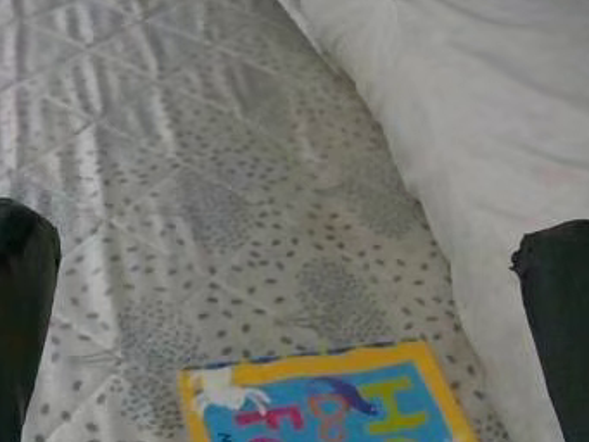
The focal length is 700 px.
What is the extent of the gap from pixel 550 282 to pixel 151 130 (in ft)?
1.944

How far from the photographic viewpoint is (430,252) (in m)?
0.612

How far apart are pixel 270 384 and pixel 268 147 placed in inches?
10.53

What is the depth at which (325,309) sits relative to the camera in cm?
54.2

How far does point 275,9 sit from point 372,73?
263 mm

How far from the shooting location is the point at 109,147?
632 millimetres

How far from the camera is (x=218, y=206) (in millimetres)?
601

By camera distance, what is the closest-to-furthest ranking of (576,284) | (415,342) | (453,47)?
1. (576,284)
2. (415,342)
3. (453,47)

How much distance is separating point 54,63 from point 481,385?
515mm

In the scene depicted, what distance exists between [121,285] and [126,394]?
0.093m

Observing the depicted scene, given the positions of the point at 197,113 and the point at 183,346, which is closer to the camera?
the point at 183,346

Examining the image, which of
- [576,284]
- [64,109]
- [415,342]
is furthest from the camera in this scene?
[64,109]

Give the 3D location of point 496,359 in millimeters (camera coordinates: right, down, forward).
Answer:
(134, 93, 485)

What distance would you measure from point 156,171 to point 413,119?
0.226 meters

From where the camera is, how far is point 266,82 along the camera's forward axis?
75.4 centimetres

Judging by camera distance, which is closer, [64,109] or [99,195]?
[99,195]

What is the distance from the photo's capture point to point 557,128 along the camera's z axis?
510mm

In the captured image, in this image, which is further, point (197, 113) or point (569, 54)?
point (197, 113)

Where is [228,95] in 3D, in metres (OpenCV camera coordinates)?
(-0.069, -0.130, 0.723)

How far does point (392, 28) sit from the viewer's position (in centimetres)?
64.9

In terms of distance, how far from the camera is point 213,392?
462 mm

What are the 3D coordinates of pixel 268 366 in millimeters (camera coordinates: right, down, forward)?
(-19, 101, 487)

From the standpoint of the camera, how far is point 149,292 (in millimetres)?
520
